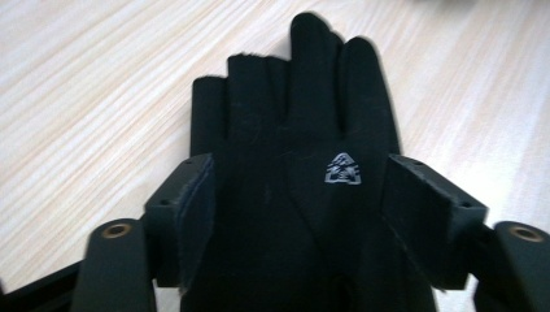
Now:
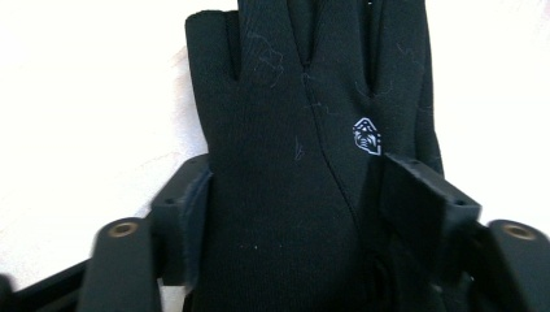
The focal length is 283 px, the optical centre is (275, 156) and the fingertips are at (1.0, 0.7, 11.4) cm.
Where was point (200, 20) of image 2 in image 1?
[204, 83]
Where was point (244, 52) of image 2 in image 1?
[232, 115]
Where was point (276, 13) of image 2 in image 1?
[258, 81]
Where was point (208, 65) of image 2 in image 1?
[206, 121]
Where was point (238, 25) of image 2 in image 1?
[228, 91]
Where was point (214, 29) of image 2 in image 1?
[214, 91]
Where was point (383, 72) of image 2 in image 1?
[351, 116]
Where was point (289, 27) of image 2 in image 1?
[269, 91]
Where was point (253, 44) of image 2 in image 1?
[238, 110]
